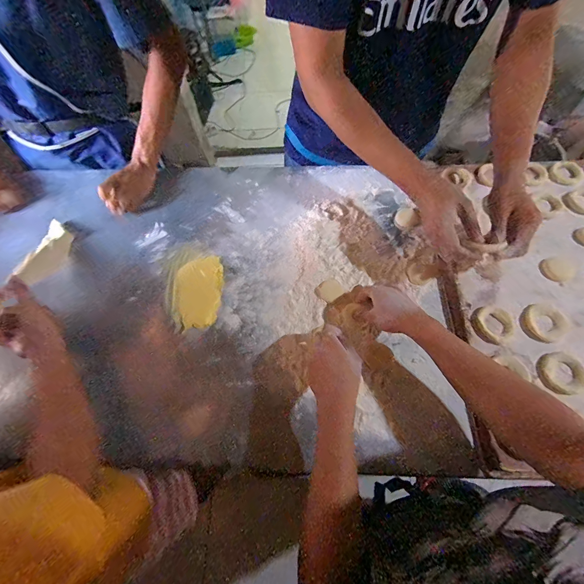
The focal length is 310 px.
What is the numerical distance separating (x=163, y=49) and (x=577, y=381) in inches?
38.57

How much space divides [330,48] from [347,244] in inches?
13.22

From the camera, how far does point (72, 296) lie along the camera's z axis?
0.600 m

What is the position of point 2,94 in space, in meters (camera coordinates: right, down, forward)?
(-0.592, -0.404, 0.627)

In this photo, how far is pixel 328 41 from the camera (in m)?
0.496

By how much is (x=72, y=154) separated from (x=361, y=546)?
0.956 meters

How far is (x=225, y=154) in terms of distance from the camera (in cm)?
196.0

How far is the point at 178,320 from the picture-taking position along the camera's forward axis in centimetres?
59.3

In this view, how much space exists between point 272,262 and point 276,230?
0.083m

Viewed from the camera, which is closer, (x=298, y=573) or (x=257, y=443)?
(x=298, y=573)

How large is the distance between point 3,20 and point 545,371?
3.557 feet

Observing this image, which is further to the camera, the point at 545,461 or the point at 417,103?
the point at 417,103

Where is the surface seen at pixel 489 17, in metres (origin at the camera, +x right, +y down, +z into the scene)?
(0.331, -0.461, 0.514)

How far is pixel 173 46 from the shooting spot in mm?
641

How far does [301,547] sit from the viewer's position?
0.382 meters

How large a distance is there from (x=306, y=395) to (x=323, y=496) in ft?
0.478

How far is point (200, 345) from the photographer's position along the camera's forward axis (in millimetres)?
576

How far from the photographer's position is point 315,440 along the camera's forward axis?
48.3 cm

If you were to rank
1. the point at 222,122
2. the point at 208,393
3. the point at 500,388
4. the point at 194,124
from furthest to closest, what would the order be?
the point at 222,122
the point at 194,124
the point at 208,393
the point at 500,388

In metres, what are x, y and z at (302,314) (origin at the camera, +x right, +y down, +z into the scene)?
(0.021, 0.044, 0.585)

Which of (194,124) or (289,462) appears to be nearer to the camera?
(289,462)

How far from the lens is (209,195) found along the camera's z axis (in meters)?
0.706

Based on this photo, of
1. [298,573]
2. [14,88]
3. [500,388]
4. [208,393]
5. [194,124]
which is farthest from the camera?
[194,124]
